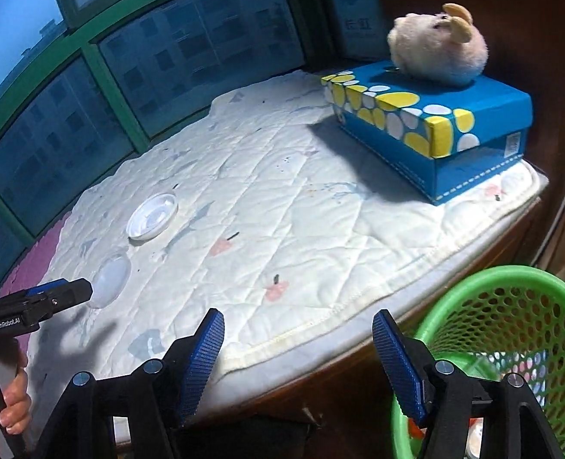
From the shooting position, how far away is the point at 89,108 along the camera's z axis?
22.78 inches

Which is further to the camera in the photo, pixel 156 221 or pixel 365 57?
pixel 365 57

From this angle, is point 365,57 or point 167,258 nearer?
point 167,258

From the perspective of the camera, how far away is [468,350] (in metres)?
0.321

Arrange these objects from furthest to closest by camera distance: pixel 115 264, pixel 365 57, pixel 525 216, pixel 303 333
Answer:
pixel 365 57 > pixel 115 264 > pixel 525 216 > pixel 303 333

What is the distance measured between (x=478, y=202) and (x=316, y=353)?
197 millimetres

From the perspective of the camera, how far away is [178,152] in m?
0.561

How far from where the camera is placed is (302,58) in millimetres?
741

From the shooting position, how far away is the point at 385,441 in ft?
1.558

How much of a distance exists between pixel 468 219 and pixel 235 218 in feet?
0.801

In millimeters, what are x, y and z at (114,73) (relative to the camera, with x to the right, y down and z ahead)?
(-488, -455, 553)

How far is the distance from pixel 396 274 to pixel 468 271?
8.2 cm

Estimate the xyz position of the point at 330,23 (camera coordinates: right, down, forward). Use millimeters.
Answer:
(137, -651, 643)

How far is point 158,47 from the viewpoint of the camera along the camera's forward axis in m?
0.568

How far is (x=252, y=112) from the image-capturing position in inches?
22.42

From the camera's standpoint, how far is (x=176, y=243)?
313mm

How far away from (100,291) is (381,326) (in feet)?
1.216

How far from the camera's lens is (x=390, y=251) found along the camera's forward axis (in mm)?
203

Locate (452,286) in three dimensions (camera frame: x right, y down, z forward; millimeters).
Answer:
(152, 49, 199)

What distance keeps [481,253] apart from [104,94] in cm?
88.3

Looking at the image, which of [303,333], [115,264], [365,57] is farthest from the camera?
[365,57]

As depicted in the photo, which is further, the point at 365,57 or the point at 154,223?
the point at 365,57

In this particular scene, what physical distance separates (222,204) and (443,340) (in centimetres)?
34.4
